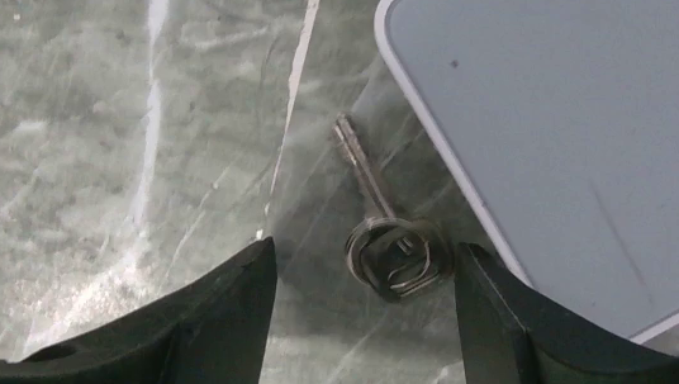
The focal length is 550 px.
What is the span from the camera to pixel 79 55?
0.152 metres

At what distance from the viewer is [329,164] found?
0.494 feet

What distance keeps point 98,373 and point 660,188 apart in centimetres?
11.9

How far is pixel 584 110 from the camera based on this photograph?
0.121m

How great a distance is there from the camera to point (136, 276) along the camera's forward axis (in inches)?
6.38

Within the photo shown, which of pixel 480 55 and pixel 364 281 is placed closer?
pixel 480 55

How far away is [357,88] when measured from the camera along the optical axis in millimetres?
146

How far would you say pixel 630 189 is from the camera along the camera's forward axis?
0.123 m

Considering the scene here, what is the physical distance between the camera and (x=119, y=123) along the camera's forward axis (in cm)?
15.4

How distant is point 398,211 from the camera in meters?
0.151

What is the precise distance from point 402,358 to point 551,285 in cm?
5.1

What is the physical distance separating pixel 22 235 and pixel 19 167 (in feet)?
0.063

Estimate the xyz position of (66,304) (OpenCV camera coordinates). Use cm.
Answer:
(-7.8, 3.2, 16.6)

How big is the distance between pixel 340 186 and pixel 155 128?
2.07 inches

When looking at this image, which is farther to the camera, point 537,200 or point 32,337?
point 32,337

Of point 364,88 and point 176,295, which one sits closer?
point 176,295

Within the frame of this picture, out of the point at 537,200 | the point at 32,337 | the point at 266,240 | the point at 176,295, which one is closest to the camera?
the point at 176,295

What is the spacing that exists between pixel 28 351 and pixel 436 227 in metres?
0.125

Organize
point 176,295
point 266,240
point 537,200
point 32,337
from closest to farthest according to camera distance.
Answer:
point 176,295, point 537,200, point 266,240, point 32,337

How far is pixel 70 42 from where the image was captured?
15.1 cm

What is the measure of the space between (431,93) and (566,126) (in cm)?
3.2

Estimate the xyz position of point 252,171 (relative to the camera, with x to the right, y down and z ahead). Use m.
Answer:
(-0.023, -0.006, 0.153)

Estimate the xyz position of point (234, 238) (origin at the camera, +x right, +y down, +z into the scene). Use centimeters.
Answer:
(-2.9, 1.3, 15.7)
